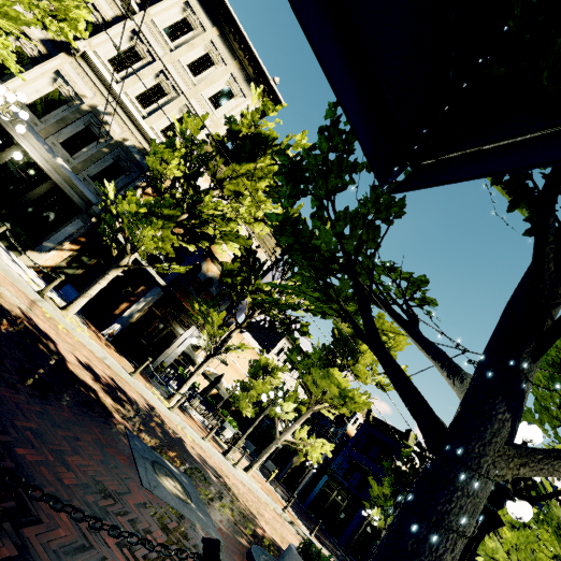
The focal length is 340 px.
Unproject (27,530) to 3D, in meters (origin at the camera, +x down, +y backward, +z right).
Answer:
(1.93, -2.57, -1.96)

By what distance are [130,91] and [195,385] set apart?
19.6m

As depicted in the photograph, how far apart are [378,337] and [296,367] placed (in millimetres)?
14836

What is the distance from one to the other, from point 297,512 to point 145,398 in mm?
17501

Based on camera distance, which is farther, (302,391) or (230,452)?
(302,391)

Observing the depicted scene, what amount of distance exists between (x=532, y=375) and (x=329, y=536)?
31.3 metres

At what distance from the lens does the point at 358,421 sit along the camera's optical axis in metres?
37.9

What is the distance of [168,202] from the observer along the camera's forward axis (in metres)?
11.6

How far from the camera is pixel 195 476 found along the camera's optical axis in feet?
27.0

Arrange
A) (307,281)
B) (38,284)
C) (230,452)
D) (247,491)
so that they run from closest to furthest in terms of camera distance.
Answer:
(307,281)
(38,284)
(247,491)
(230,452)

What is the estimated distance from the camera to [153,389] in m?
13.2

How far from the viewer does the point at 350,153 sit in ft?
9.24

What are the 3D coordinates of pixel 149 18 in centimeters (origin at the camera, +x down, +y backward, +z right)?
(-1130, -1516, -567)

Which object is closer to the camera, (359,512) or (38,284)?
(38,284)

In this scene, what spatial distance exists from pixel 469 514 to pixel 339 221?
1.93 metres

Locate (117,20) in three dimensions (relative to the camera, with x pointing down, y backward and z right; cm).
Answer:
(-1098, -1483, -692)

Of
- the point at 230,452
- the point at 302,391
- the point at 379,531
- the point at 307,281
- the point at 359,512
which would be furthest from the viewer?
the point at 302,391

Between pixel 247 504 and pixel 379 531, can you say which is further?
pixel 379 531

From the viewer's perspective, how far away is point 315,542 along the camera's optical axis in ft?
55.1

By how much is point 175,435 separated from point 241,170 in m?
9.13

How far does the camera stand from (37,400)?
181 inches

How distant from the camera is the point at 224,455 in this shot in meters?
14.7

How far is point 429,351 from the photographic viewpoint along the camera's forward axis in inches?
98.8
